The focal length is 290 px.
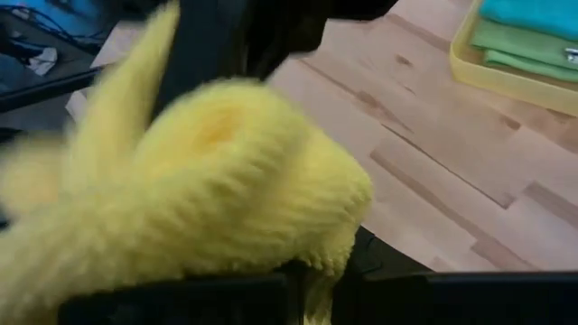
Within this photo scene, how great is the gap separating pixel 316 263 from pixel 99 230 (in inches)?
2.03

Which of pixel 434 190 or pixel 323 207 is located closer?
pixel 323 207

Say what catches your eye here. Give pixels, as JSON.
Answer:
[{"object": "soft yellow microfiber towel", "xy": [218, 171]}]

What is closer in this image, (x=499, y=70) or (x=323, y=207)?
(x=323, y=207)

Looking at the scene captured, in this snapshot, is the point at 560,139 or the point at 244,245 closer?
the point at 244,245

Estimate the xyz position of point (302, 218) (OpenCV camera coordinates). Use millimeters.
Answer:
(4, 15, 76)

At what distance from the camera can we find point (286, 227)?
0.076m

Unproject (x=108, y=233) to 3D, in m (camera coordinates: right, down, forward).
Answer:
(-0.038, 0.015, 0.063)

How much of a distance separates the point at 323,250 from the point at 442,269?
330 mm

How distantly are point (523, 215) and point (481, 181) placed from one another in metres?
0.052

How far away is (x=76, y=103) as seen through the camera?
0.648 metres

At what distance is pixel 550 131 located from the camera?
1.048 feet

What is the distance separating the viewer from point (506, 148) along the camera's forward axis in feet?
1.092

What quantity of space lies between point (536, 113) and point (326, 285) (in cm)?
37.5

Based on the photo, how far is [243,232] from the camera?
0.072m

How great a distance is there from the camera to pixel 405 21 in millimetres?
397

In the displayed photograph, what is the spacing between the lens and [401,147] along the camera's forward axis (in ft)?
1.236

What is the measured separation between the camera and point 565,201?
0.306m
